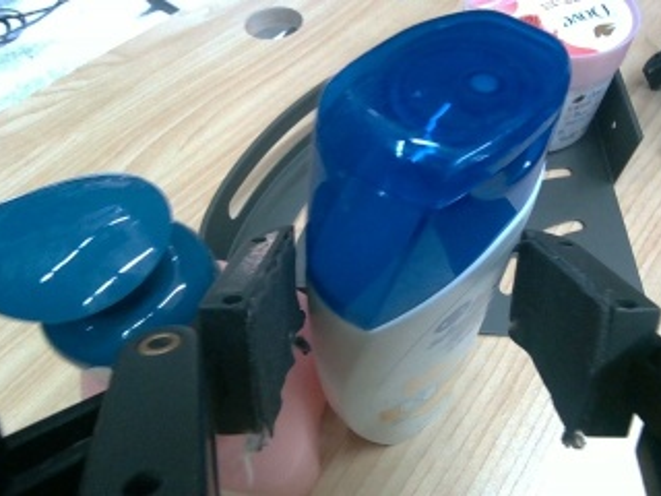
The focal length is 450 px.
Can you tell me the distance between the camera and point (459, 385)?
0.661ft

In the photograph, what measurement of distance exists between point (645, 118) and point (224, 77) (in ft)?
1.000

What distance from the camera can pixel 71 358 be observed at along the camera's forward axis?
9.2 centimetres

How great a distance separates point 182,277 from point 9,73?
175.1cm

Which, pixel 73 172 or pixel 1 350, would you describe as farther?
pixel 73 172

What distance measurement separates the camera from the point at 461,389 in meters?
0.201

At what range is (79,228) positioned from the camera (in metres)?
0.086

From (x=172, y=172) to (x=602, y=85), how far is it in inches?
10.40

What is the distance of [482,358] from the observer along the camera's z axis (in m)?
0.207

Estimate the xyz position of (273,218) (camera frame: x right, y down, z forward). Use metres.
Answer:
(-0.032, -0.017, 0.264)

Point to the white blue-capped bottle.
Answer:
(424, 226)

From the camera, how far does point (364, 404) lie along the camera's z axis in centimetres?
13.4

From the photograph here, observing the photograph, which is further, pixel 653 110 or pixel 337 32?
pixel 337 32

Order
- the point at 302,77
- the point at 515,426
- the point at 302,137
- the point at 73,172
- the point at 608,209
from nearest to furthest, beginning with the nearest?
the point at 515,426
the point at 608,209
the point at 302,137
the point at 73,172
the point at 302,77

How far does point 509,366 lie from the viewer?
204 mm

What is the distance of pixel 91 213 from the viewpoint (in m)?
0.088

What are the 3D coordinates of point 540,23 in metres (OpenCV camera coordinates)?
(0.114, -0.122, 0.235)
